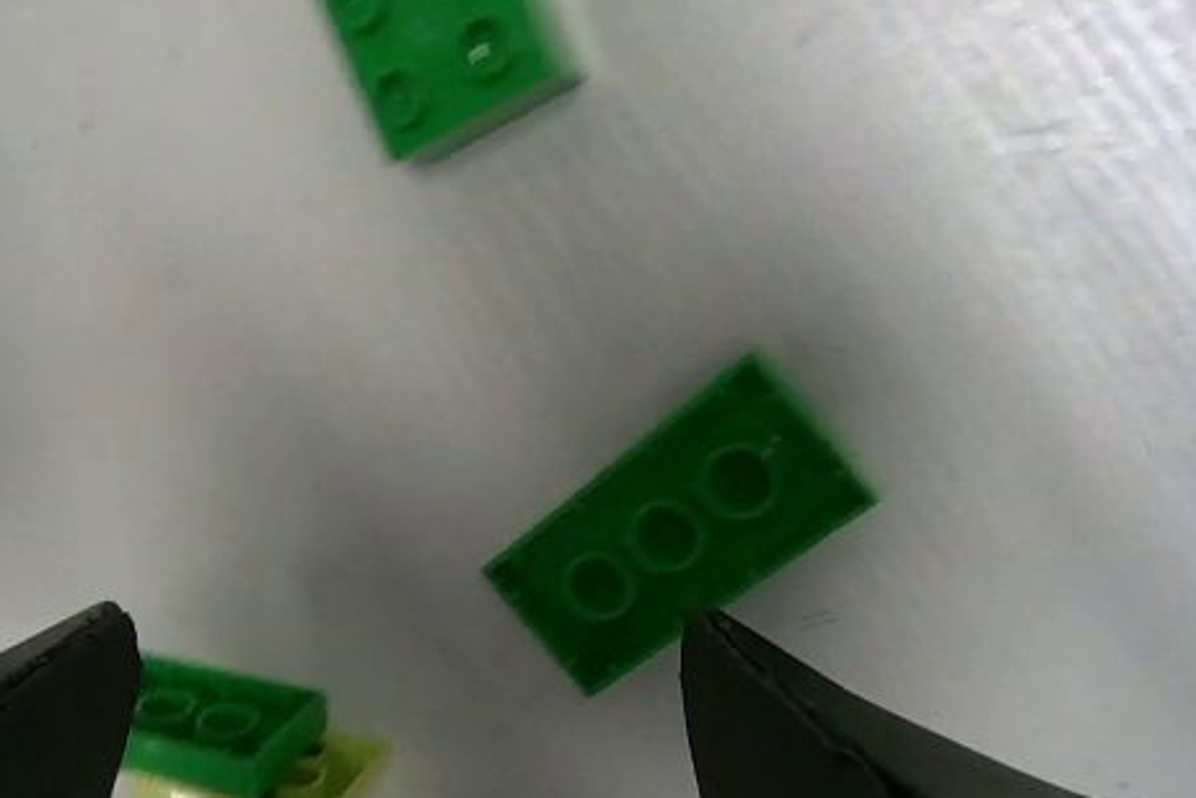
Q1. Scanning the image like a line of English text, which would you come to first, the bright green plastic brick located at <210, 729> or the glossy bright green brick located at <736, 483>?
A1. the bright green plastic brick

Q2. Rejecting the object shown lower in the frame, which of the glossy bright green brick located at <736, 483> or the bright green plastic brick located at <210, 729> would be chosen?
A2. the glossy bright green brick

Q3. Which side of the glossy bright green brick located at <736, 483>, left or right, should a spoon go if it must sit between the glossy bright green brick located at <736, 483> and the bright green plastic brick located at <210, 729> in the picture?
A3. left

